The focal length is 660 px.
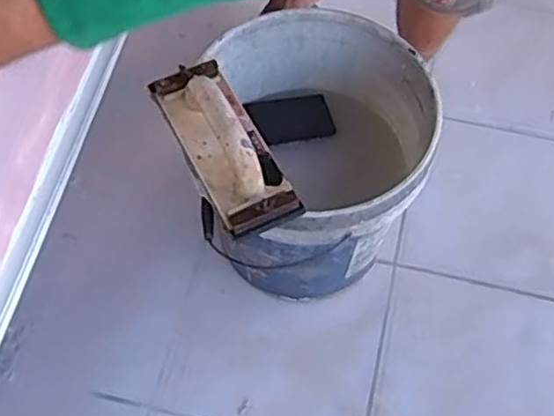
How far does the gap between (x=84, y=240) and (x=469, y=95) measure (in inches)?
29.61

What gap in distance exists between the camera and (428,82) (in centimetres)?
81.6

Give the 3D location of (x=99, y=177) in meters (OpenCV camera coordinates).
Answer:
(-0.308, -0.053, 1.152)

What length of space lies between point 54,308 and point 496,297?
0.708 m

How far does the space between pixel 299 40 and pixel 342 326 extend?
434 mm

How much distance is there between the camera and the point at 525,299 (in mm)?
1050

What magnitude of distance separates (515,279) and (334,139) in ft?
1.248

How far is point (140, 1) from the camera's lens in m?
0.358

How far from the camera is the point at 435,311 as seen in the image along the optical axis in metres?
1.037

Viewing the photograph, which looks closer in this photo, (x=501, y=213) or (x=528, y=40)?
(x=501, y=213)

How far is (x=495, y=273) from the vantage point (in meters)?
1.074

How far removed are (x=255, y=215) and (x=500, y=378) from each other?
0.517 metres

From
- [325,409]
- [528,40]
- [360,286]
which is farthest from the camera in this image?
[528,40]

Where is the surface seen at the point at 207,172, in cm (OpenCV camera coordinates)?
(-7.7, -3.9, 73.4)

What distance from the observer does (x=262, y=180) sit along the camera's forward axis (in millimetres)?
699

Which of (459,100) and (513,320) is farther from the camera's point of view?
(459,100)

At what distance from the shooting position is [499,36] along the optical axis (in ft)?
4.398

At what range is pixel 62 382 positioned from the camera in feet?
3.308

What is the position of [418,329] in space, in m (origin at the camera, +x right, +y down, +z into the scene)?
(0.221, 0.189, 1.019)

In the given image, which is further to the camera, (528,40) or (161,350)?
(528,40)

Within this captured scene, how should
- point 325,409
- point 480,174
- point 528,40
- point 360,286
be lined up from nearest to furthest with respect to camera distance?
point 325,409, point 360,286, point 480,174, point 528,40

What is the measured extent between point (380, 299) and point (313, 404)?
200 mm

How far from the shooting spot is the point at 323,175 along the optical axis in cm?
100.5
